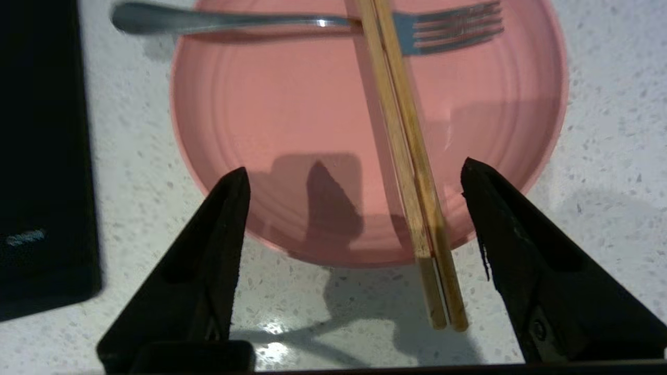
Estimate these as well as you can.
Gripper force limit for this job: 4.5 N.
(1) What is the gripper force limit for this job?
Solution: The gripper force limit is 4.5 N.
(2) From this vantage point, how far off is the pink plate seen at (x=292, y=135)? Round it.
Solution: 20 cm
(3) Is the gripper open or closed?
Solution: The gripper is open, with its two fingers spread apart.
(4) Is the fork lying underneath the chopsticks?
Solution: Yes, the chopsticks cross over it.
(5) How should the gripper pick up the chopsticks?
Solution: Close the fingers gently across both sticks at once so they stay together and don't roll apart.
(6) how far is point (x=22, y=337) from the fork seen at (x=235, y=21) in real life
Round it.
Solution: 22 cm
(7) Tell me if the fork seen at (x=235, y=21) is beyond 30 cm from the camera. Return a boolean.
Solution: false
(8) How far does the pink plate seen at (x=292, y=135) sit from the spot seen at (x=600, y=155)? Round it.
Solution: 17 cm
